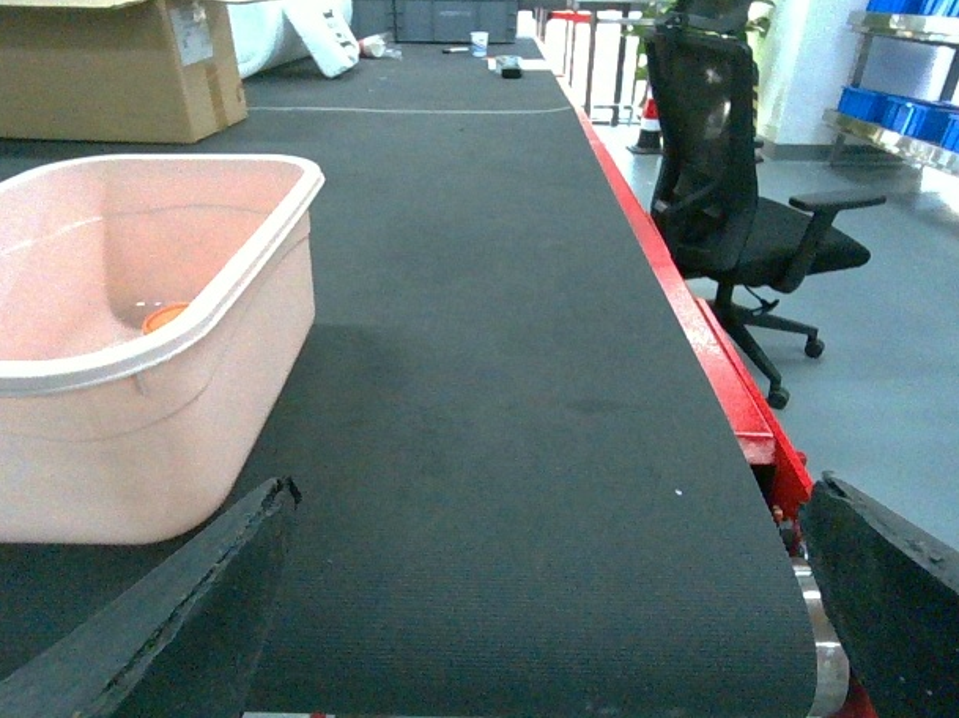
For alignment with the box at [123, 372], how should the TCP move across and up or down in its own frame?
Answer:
left: 16.3 centimeters, down: 6.7 centimeters
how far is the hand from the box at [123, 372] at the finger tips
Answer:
22.8 centimeters
